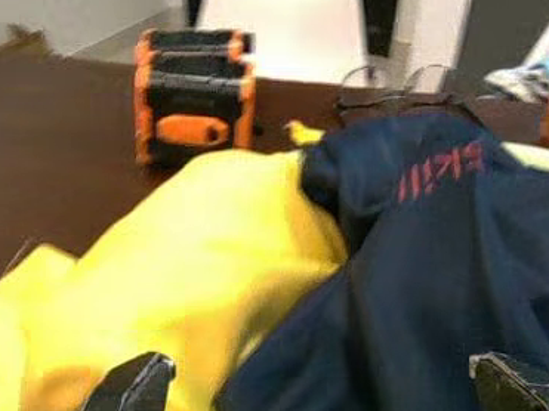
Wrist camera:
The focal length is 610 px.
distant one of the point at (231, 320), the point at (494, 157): the point at (494, 157)
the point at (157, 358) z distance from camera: 10 centimetres
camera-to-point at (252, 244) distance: 25 centimetres
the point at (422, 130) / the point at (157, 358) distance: 23 centimetres
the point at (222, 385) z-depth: 20 centimetres
